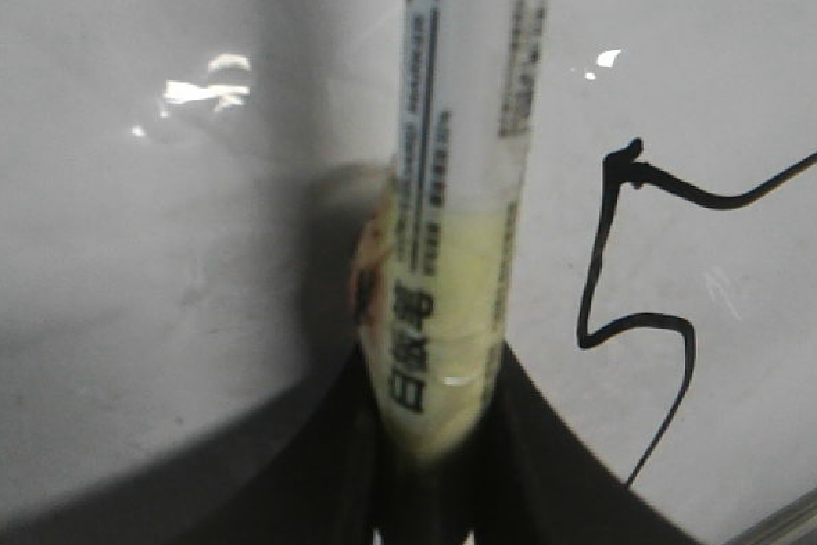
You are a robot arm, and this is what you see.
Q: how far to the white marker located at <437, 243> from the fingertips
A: 0.049m
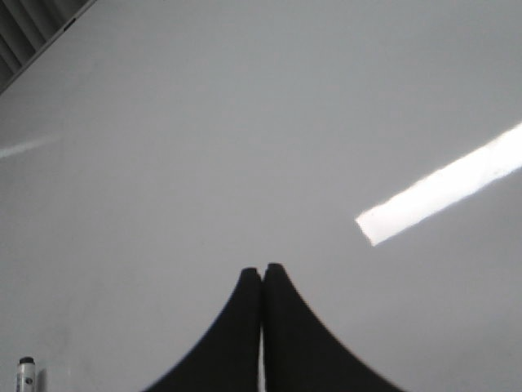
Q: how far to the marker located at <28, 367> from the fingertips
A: 0.372m
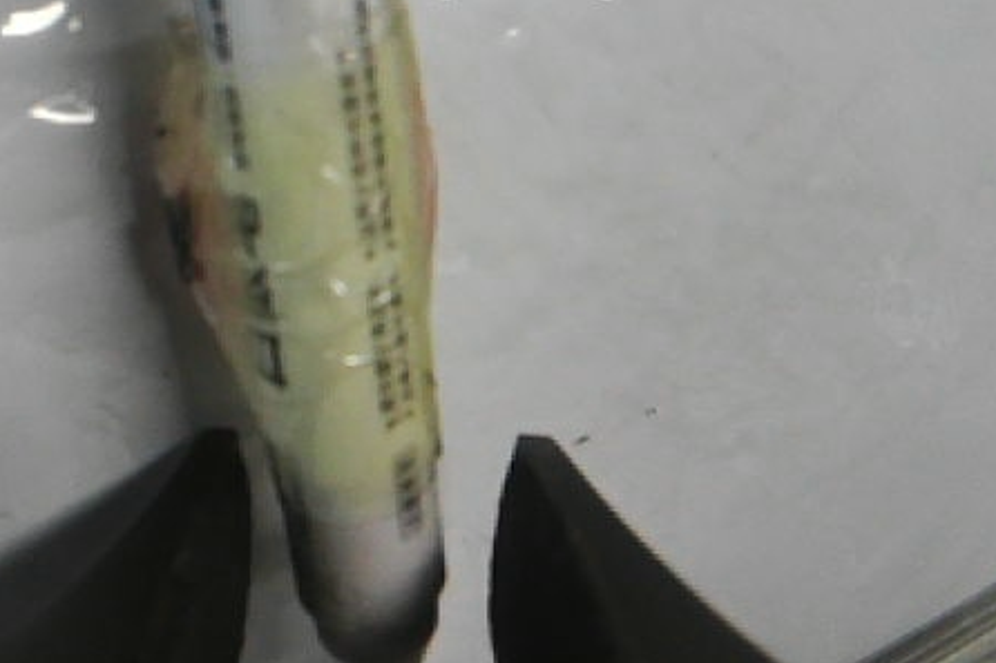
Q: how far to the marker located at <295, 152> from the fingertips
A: 0.051m
